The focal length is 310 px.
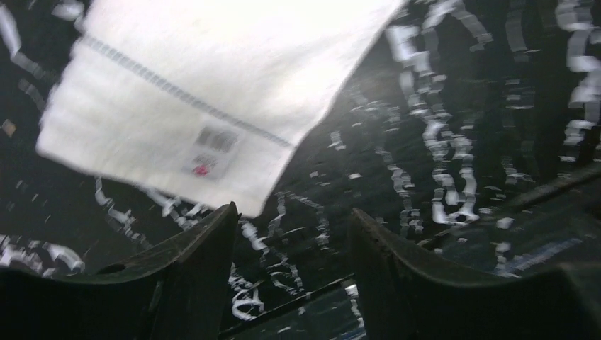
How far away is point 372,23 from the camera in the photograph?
0.207m

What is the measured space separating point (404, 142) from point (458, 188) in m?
0.075

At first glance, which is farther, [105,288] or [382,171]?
[382,171]

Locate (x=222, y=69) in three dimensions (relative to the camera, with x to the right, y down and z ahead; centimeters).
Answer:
(-4.7, -6.7, 19.8)

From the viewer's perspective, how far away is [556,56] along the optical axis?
9.60 inches

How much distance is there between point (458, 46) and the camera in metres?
0.227

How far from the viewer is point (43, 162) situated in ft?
0.672

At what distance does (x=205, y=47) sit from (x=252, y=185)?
10.2 centimetres

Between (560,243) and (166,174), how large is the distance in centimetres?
40.2

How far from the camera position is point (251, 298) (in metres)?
0.280

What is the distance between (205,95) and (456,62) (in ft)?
0.615

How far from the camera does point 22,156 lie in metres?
0.201

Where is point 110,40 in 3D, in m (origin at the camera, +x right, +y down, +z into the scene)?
(-0.112, -0.081, 0.184)

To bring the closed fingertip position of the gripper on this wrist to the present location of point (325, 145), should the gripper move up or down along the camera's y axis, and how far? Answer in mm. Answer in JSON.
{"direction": "up", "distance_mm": 40}

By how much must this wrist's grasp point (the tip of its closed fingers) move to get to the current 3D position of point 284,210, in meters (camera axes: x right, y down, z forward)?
(-0.007, 0.012, 0.103)

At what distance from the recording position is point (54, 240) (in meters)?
0.226

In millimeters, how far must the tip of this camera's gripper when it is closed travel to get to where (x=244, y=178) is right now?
93

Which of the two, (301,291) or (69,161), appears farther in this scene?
(301,291)

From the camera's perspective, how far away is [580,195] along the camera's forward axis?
30.7 centimetres

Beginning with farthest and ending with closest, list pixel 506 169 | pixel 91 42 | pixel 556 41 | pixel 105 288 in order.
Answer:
pixel 506 169
pixel 556 41
pixel 91 42
pixel 105 288

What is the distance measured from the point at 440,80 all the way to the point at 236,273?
9.06 inches

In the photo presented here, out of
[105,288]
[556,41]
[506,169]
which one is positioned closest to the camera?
[105,288]

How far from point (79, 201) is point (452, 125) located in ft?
0.962

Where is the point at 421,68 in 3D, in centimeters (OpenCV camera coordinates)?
(9.4, -7.8, 22.8)

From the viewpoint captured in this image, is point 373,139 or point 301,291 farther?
point 301,291

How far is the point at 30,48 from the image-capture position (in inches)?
7.09

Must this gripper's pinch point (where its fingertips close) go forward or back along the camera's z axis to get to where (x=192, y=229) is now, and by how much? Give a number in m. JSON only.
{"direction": "back", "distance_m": 0.039}
